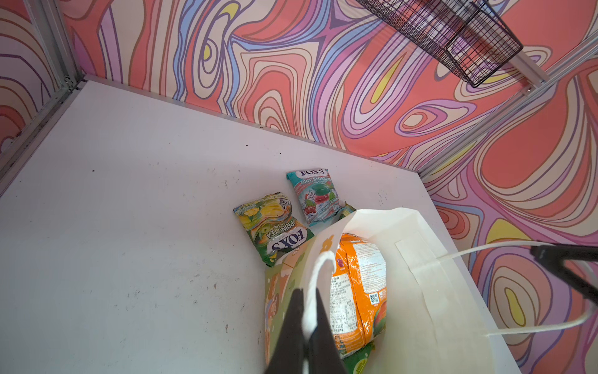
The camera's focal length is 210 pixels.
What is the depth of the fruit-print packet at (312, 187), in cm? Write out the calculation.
True span ~ 13.7 cm
Opposite edges: (305, 169), (326, 220)
Span in pixels = sqrt((326 - 305)**2 + (220 - 169)**2) = 55 px
Depth = focal length * true span / span in pixels = 210 * 13.7 / 55 = 52.3 cm
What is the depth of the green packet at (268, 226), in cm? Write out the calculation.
True span ~ 10.0 cm
Opposite edges: (250, 239), (291, 211)
Span in pixels = sqrt((291 - 250)**2 + (239 - 211)**2) = 50 px
Depth = focal length * true span / span in pixels = 210 * 10.0 / 50 = 42.0 cm
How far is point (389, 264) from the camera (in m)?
0.295
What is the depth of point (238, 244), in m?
0.416
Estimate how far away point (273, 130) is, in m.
0.674
